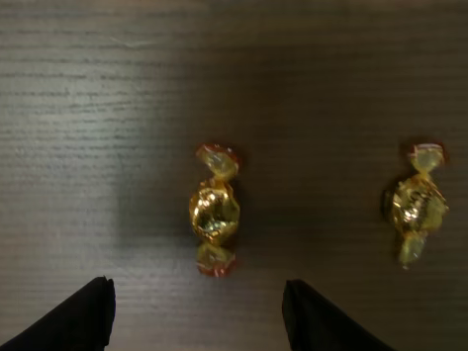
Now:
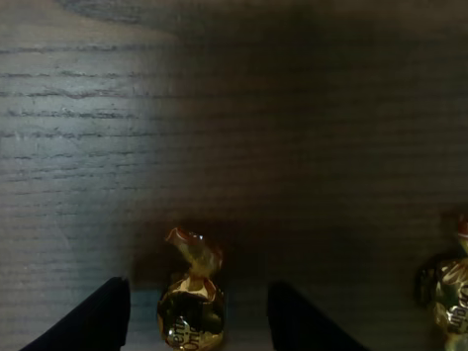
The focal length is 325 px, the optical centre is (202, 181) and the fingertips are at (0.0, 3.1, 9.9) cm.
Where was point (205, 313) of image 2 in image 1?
[224, 208]
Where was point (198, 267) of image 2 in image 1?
[220, 173]
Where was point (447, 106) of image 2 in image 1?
[403, 61]
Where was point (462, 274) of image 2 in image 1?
[412, 184]
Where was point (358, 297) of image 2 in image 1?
[339, 210]
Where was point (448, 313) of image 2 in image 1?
[402, 213]
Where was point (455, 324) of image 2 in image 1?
[407, 222]
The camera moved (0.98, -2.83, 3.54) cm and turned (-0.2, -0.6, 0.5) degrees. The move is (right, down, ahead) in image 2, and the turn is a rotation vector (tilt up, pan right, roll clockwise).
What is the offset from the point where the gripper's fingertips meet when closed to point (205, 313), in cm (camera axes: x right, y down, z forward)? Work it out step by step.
Same point in image 1: (224, 208)
Lens distortion: small
Corrected for the turn = (224, 208) rotated by (0.2, 0.6, -0.5) degrees = (228, 207)
Parallax in y = 207 - 313 = -106 px
Pixels from centre = 207 - 181 = 26 px
Depth = (focal length · move down - pixels from centre · move ahead) / parallax = (325 · (-2.83) - 26 · 3.54) / (-106) = (-919.75 - 92.04) / (-106) = -1011.79 / (-106) = 9.5 cm
Right of the camera = (x - centre x) · depth / focal length = (205 - 202) · 9.5 / 325 = 0.1 cm
Down from the camera = (y - centre y) · depth / focal length = (313 - 181) · 9.5 / 325 = 3.9 cm
Offset = (right, down, depth) - fingertips = (0.1, 3.9, 9.5) - (0.0, 3.1, 9.9) = (0.1, 0.8, -0.4) cm
Would the fingertips close on that exact spot? yes
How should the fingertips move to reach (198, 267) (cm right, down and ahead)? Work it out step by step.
Same point in image 1: (220, 173)
Lens distortion: small
Corrected for the turn = (220, 173) rotated by (0.2, 0.6, -0.5) degrees = (223, 172)
Parallax in y = 172 - 267 = -95 px
Pixels from centre = 172 - 181 = -9 px
Depth = (focal length · move down - pixels from centre · move ahead) / parallax = (325 · (-2.83) - (-9) · 3.54) / (-95) = (-919.75 - (-31.86)) / (-95) = -887.89 / (-95) = 9.3 cm
Right of the camera = (x - centre x) · depth / focal length = (198 - 202) · 9.3 / 325 = -0.1 cm
Down from the camera = (y - centre y) · depth / focal length = (267 - 181) · 9.3 / 325 = 2.5 cm
Offset = (right, down, depth) - fingertips = (-0.1, 2.5, 9.3) - (0.0, 3.1, 9.9) = (-0.1, -0.6, -0.6) cm
Would the fingertips close on that exact spot? yes
